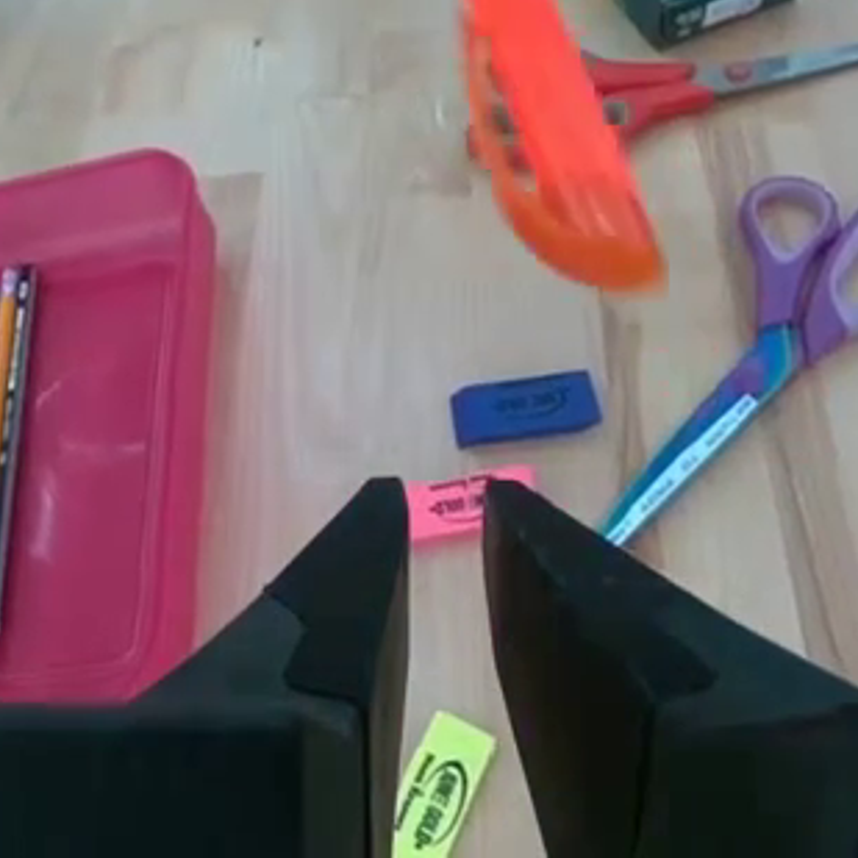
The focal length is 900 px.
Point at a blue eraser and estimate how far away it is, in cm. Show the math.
Position in the image: (545, 404)
Endpoints: (452, 418), (595, 398)
Apparent span = √((595 - 452)² + (418 - 398)²) = 144 px
Actual span ≈ 5.0 cm
Distance from the camera = focal length · actual span / apparent span = 900 · 5.0 / 144 = 31.2 cm
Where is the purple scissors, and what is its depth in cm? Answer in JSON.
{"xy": [812, 317], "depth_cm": 31.1}
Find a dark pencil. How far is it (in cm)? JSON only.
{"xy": [29, 273], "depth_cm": 37.9}
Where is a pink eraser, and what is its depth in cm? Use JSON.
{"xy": [442, 501], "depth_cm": 29.8}
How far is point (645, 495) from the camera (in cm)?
28.9
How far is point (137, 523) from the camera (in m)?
0.316
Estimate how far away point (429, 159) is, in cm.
39.2
